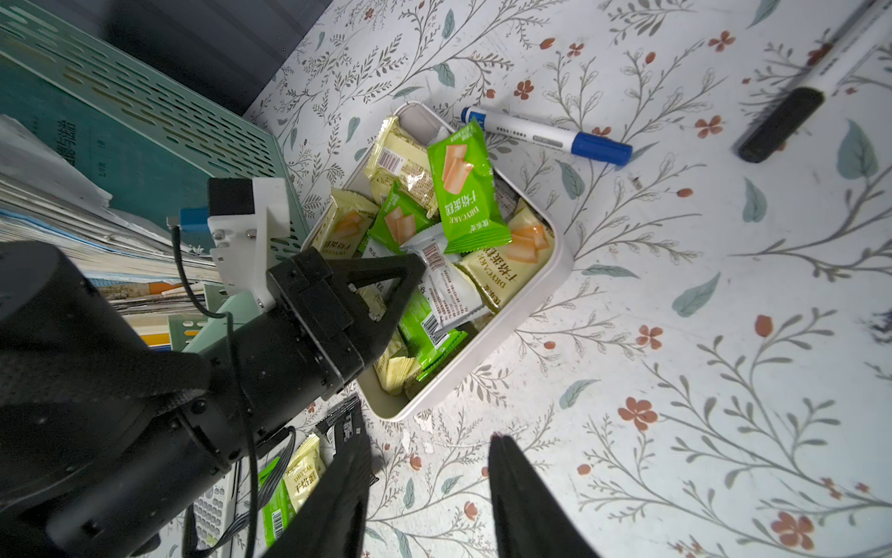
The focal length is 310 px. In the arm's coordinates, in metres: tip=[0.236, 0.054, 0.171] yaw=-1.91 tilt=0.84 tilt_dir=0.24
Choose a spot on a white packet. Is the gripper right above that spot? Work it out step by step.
White packet: pixel (443, 290)
Spot straight below the gripper: (548, 389)
Gap right in the image ≈ -0.059 m
Gap up in the image ≈ 0.066 m
Image right, in the arm's axes = (cos(yaw), sin(yaw)) = (cos(-1.91), sin(-1.91)) = (-0.333, -0.943)
Image up, in the arm's axes = (-sin(yaw), cos(yaw)) = (0.943, -0.333)
Move = gap right · image right + gap up · image up = -0.059 · (-0.333, -0.943) + 0.066 · (0.943, -0.333) = (0.082, 0.034) m
Goal = tip + move = (0.236, 0.054) + (0.082, 0.034) = (0.318, 0.088) m
Length of the move = √(0.082² + 0.034²) = 0.089 m
Lined up (within 0.02 m)? 0.089 ≥ 0.02, so no
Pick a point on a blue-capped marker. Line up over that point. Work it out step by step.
Blue-capped marker: pixel (546, 135)
Spot straight below the gripper: (548, 389)
Gap right in the image ≈ 0.014 m
Gap up in the image ≈ 0.180 m
Image right, in the arm's axes = (cos(yaw), sin(yaw)) = (cos(-1.91), sin(-1.91)) = (-0.333, -0.943)
Image up, in the arm's axes = (-sin(yaw), cos(yaw)) = (0.943, -0.333)
Move = gap right · image right + gap up · image up = 0.014 · (-0.333, -0.943) + 0.180 · (0.943, -0.333) = (0.165, -0.073) m
Goal = tip + move = (0.236, 0.054) + (0.165, -0.073) = (0.401, -0.019) m
Length of the move = √(0.165² + (-0.073)²) = 0.180 m
Lined up already (within 0.02 m)? 0.180 ≥ 0.02, so no
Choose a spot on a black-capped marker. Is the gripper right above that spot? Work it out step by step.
Black-capped marker: pixel (782, 120)
Spot straight below the gripper: (548, 389)
Gap right in the image ≈ 0.140 m
Gap up in the image ≈ 0.147 m
Image right, in the arm's axes = (cos(yaw), sin(yaw)) = (cos(-1.91), sin(-1.91)) = (-0.333, -0.943)
Image up, in the arm's axes = (-sin(yaw), cos(yaw)) = (0.943, -0.333)
Move = gap right · image right + gap up · image up = 0.140 · (-0.333, -0.943) + 0.147 · (0.943, -0.333) = (0.092, -0.181) m
Goal = tip + move = (0.236, 0.054) + (0.092, -0.181) = (0.328, -0.127) m
Length of the move = √(0.092² + (-0.181)²) = 0.203 m
Lined up (within 0.02 m)? 0.203 ≥ 0.02, so no
